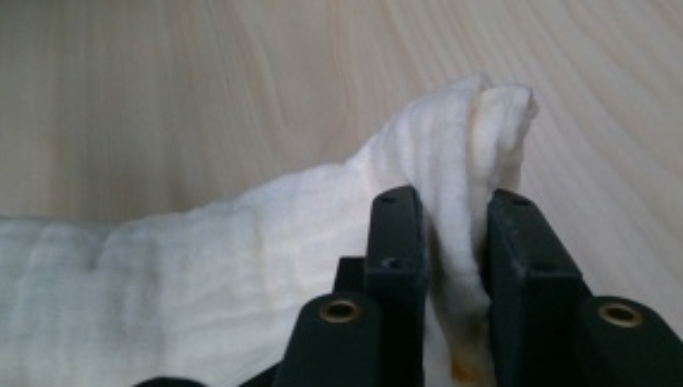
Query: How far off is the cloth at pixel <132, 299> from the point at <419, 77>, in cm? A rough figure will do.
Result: 16 centimetres
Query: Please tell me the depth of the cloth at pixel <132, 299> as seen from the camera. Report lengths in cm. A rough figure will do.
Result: 10 centimetres
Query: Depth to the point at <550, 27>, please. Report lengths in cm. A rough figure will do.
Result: 22 centimetres
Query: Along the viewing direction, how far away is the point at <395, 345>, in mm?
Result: 70 millimetres
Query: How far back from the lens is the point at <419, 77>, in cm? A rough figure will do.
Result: 22 centimetres
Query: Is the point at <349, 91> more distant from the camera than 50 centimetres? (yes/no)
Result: no
